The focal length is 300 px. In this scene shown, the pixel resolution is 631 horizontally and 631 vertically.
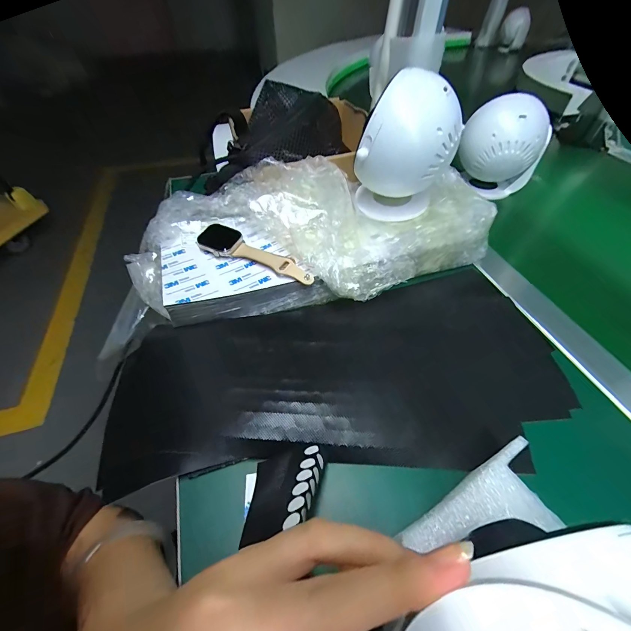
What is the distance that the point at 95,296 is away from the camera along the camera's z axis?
135.7 cm

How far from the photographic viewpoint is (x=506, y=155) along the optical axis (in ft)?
1.316

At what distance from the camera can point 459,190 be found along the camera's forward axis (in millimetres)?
341

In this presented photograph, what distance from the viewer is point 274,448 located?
221 millimetres

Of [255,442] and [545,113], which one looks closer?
[255,442]

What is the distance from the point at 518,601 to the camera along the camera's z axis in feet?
0.252

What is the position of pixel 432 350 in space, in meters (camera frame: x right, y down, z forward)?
(0.118, 0.036, 0.299)

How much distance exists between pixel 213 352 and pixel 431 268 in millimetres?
248

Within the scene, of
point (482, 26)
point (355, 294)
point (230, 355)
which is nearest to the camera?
point (355, 294)

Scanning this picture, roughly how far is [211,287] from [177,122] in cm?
36.9

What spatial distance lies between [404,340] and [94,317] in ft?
5.086

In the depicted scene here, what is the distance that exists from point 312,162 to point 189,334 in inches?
8.80

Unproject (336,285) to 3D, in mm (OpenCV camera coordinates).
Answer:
(20, -27, 273)

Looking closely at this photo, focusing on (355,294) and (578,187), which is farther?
(578,187)

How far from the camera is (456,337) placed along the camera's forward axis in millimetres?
304

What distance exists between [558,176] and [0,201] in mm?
2283

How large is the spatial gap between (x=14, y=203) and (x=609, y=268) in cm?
225.7

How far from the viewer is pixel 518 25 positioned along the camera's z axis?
46.08 inches

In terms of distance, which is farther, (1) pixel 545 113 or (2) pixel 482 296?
(1) pixel 545 113

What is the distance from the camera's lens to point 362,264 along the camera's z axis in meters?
0.290

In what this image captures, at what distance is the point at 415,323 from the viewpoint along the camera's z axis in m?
0.309

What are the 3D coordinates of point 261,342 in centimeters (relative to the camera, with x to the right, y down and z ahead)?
(-5.5, 2.7, 30.3)

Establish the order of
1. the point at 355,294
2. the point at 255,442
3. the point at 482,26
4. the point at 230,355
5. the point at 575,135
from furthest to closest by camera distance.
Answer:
the point at 482,26, the point at 575,135, the point at 230,355, the point at 355,294, the point at 255,442
